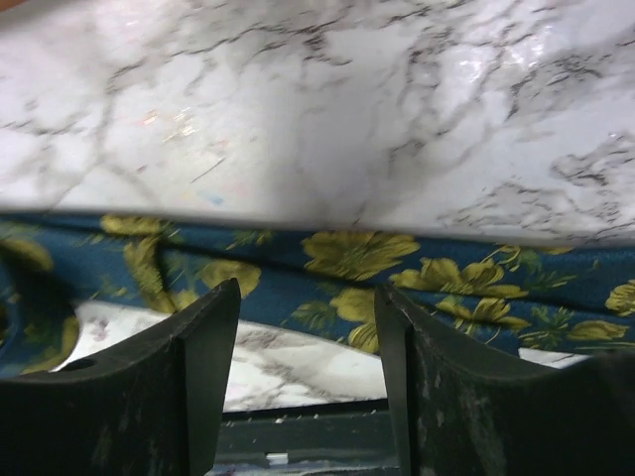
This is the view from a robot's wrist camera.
Which sits further from the lens, the point at <251, 166> or the point at <168, 367>? Format: JSON
=> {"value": "point at <251, 166>"}
Which sits further from the lens, the point at <245, 134> or the point at <193, 257>? Format: JSON
=> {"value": "point at <193, 257>"}
Which sits further from the lens, the point at <411, 34> or the point at <233, 402>? Format: JSON
=> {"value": "point at <233, 402>"}
